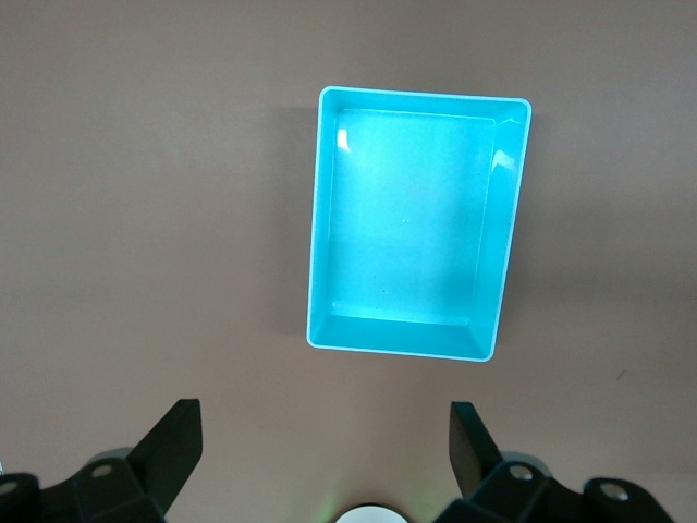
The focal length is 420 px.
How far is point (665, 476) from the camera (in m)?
0.685
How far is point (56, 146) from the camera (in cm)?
61.0
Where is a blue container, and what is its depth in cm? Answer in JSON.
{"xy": [419, 169], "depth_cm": 59.3}
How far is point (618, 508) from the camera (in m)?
0.090
